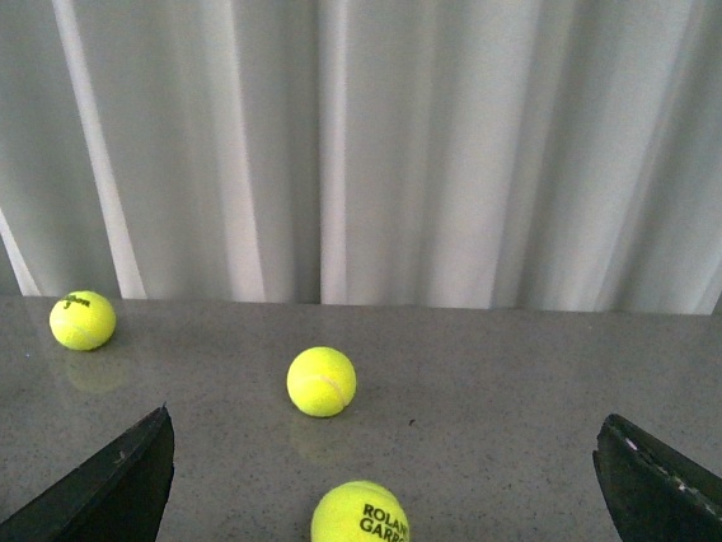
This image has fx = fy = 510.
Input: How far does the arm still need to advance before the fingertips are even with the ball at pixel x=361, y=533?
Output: 136 millimetres
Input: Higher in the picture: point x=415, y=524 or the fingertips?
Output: the fingertips
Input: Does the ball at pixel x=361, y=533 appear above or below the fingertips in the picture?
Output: below
